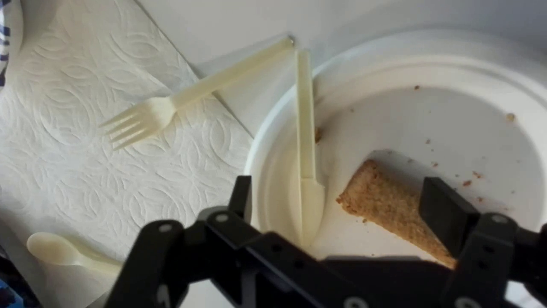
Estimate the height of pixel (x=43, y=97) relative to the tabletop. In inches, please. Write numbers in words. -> Zero inches.
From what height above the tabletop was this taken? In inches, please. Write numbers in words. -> Eight inches.
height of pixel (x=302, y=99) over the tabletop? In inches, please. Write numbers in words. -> One inch.
